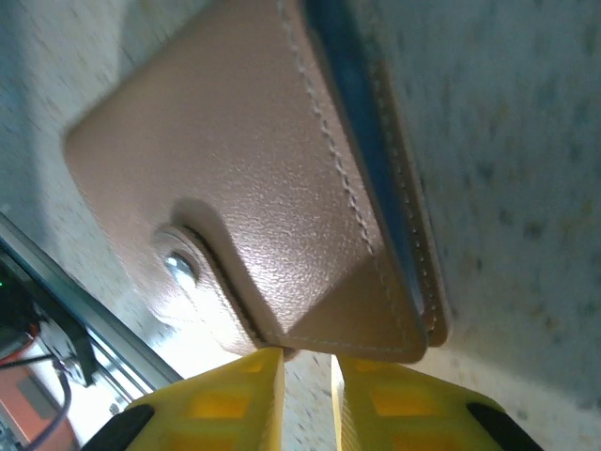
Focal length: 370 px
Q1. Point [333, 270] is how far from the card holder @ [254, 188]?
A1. 2 centimeters

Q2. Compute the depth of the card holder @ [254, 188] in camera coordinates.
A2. 7 centimeters

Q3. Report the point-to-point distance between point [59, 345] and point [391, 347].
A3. 32 centimeters

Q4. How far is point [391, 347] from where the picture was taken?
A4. 7 centimeters

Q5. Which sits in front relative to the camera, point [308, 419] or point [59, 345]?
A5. point [308, 419]

